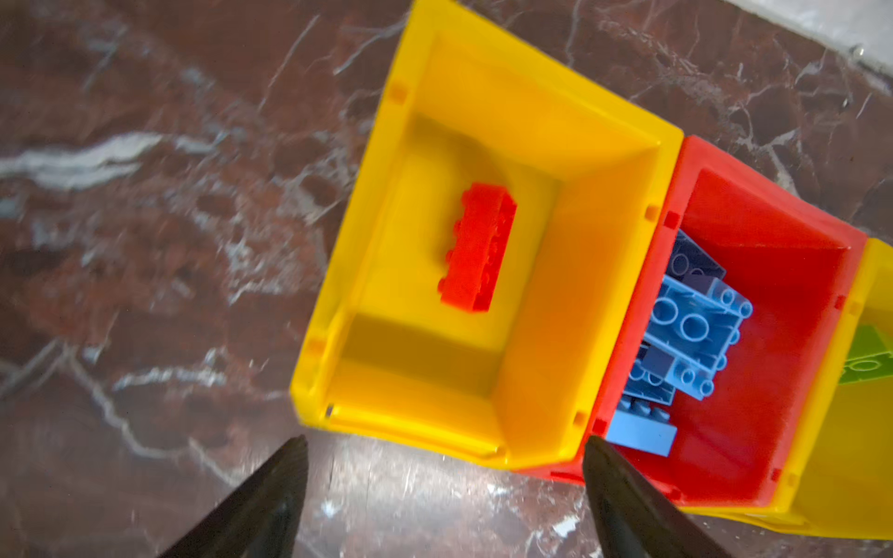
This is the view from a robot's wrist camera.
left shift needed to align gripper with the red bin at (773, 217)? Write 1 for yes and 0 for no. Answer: 0
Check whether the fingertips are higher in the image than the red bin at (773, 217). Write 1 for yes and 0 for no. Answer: 0.
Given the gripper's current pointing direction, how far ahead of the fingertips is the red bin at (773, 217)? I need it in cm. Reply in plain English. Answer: The approach-axis offset between the TCP and the red bin at (773, 217) is 8.7 centimeters.
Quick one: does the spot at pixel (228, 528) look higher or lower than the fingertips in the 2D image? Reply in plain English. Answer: The spot at pixel (228, 528) is lower in the 2D image.
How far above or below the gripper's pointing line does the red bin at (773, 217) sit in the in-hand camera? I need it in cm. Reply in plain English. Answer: Viewed through the wrist-mounted camera, the red bin at (773, 217) is displaced vertically from the gripper's boresight by 4.3 centimeters up.
